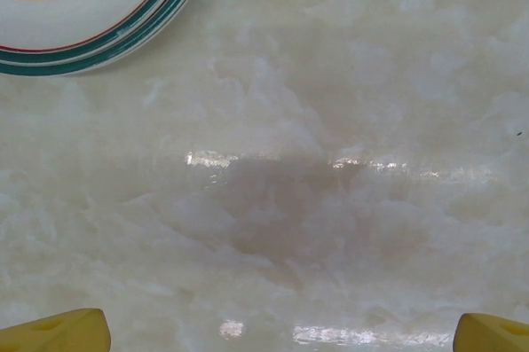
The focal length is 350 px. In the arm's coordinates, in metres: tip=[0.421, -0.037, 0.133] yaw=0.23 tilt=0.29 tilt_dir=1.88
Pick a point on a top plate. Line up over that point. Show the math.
Top plate: pixel (48, 17)
Spot straight below the gripper: (285, 225)
Gap right in the image ≈ -0.122 m
Gap up in the image ≈ 0.113 m
Image right, in the arm's axes = (cos(yaw), sin(yaw)) = (cos(0.23), sin(0.23)) = (0.974, 0.228)
Image up, in the arm's axes = (-sin(yaw), cos(yaw)) = (-0.228, 0.974)
Move = gap right × image right + gap up × image up = -0.122 × (0.974, 0.228) + 0.113 × (-0.228, 0.974) = (-0.145, 0.082) m
New position = tip + move = (0.421, -0.037) + (-0.145, 0.082) = (0.276, 0.045) m
Length of the move = √((-0.145)² + 0.082²) = 0.167 m
Already lined up (within 0.02 m)? 0.167 ≥ 0.02, so no
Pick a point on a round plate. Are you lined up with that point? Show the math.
Round plate: pixel (172, 5)
Spot straight below the gripper: (285, 225)
Gap right in the image ≈ -0.053 m
Gap up in the image ≈ 0.113 m
Image right, in the arm's axes = (cos(yaw), sin(yaw)) = (cos(0.23), sin(0.23)) = (0.974, 0.228)
Image up, in the arm's axes = (-sin(yaw), cos(yaw)) = (-0.228, 0.974)
Move = gap right × image right + gap up × image up = -0.053 × (0.974, 0.228) + 0.113 × (-0.228, 0.974) = (-0.077, 0.098) m
New position = tip + move = (0.421, -0.037) + (-0.077, 0.098) = (0.344, 0.061) m
Length of the move = √((-0.077)² + 0.098²) = 0.125 m
Lined up (within 0.02 m)? 0.125 ≥ 0.02, so no
